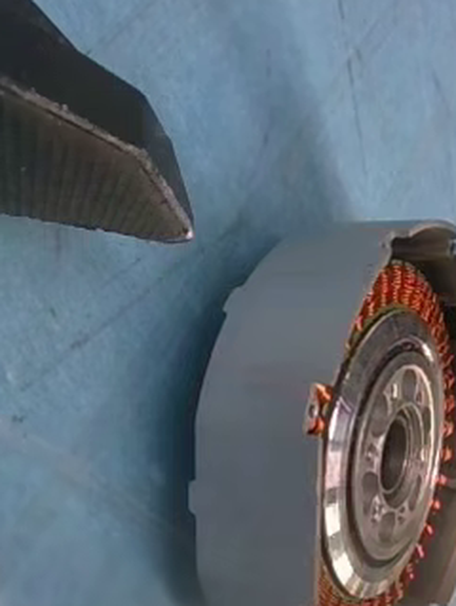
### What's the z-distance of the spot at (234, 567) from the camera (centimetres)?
12.0cm

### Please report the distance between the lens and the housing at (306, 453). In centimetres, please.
11.1cm

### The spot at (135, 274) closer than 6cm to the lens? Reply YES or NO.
NO

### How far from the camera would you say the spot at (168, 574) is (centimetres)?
13.5cm

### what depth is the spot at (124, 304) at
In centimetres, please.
12.3cm

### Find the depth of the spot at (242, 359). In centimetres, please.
12.1cm

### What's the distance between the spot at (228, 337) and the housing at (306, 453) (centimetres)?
2.5cm

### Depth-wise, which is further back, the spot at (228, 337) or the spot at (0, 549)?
The spot at (228, 337)

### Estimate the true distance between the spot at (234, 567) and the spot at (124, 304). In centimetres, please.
4.7cm

